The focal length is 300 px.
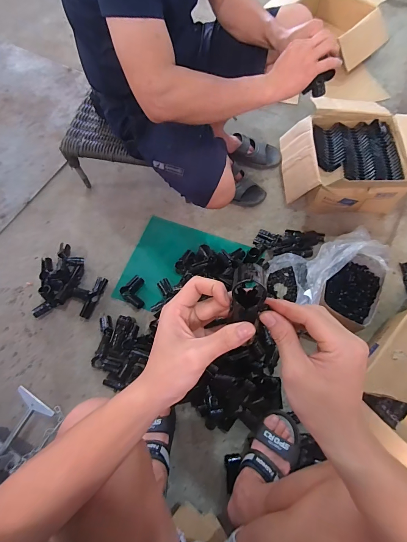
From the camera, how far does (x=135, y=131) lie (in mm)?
759

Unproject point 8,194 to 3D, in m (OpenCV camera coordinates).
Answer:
(-0.698, -0.275, 1.044)

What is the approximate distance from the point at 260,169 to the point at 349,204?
332 mm

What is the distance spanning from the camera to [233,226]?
3.373ft

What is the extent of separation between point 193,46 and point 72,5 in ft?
1.005

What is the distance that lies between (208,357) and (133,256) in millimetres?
725

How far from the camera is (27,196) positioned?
1.044 m

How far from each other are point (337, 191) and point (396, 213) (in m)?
0.267

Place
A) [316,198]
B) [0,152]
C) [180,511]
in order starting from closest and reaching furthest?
[180,511], [316,198], [0,152]

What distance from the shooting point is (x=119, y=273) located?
0.946 m

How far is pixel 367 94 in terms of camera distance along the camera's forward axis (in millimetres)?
1261

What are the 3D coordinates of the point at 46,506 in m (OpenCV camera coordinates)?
(-0.155, 0.231, 0.289)

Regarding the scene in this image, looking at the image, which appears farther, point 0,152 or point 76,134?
point 0,152

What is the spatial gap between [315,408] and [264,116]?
1.243 m

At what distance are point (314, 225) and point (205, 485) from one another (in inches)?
32.32

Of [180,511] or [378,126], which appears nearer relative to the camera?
[180,511]

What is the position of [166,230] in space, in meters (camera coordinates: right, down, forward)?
(-0.125, -0.136, 0.988)

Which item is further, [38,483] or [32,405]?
[32,405]

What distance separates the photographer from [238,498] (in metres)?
0.618

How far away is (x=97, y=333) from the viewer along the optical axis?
0.863 metres

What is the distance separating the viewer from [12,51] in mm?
1358

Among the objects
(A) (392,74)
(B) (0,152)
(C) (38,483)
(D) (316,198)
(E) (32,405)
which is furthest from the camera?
(A) (392,74)

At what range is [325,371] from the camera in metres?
0.258
